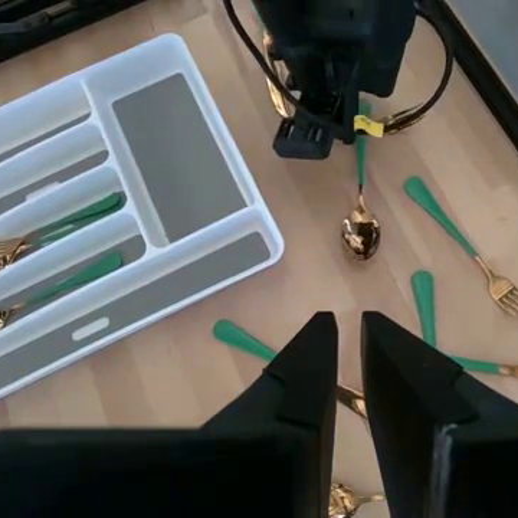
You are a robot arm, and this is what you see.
Operator: Would the left-right distance between the fork seen at (489,274) and the spoon seen at (360,229) start shrinking if the fork seen at (489,274) rolled toward the left of the picture?
Robot: Yes.
Operator: In the unaltered camera image, is the spoon seen at (360,229) to the right or left of the gripper?
Robot: Right.
